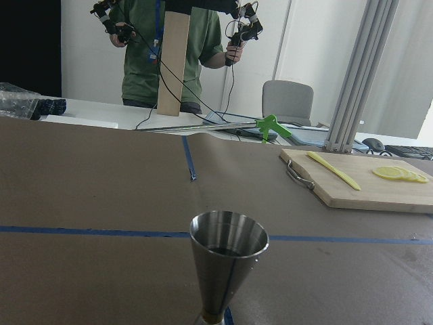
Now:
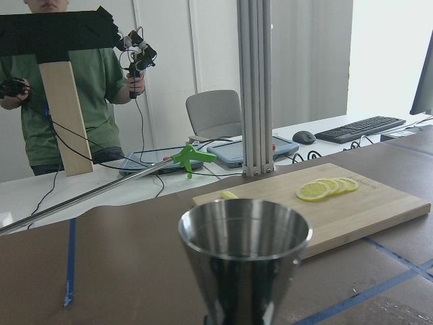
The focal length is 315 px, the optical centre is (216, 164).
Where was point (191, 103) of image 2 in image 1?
[267, 87]
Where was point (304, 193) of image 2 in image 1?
[379, 171]
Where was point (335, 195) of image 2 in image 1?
[406, 180]
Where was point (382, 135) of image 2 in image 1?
out of view
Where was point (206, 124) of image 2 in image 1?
[275, 111]
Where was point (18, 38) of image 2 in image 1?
out of view
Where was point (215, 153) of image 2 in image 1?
[290, 131]
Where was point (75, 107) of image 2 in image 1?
[182, 57]
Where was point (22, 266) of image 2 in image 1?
[153, 151]
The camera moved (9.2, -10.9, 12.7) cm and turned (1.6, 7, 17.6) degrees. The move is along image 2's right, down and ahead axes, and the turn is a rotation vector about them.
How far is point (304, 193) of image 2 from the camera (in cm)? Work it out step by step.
Match in image 1: (379, 171)
Lens distortion: small
With the camera's turn undone = (379, 171) rotated by (-1.6, -7, -17.6) degrees = (329, 138)
Shift in y = 138 − 193 = -55 px
Pixels from centre = 138 − 164 = -26 px
Depth = (focal length × move down − pixels from centre × move ahead) / shift = (315 × (-10.9) − (-26) × 12.7) / (-55) = (-3433.5 − (-330.2)) / (-55) = -3103.3 / (-55) = 56.4 cm
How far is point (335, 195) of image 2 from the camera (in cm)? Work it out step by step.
Match in image 1: (406, 180)
Lens distortion: small
With the camera's turn undone = (406, 180) rotated by (-1.6, -7, -17.6) degrees = (355, 138)
Shift in y = 138 − 195 = -57 px
Pixels from centre = 138 − 164 = -26 px
Depth = (focal length × move down − pixels from centre × move ahead) / shift = (315 × (-10.9) − (-26) × 12.7) / (-57) = (-3433.5 − (-330.2)) / (-57) = -3103.3 / (-57) = 54.4 cm
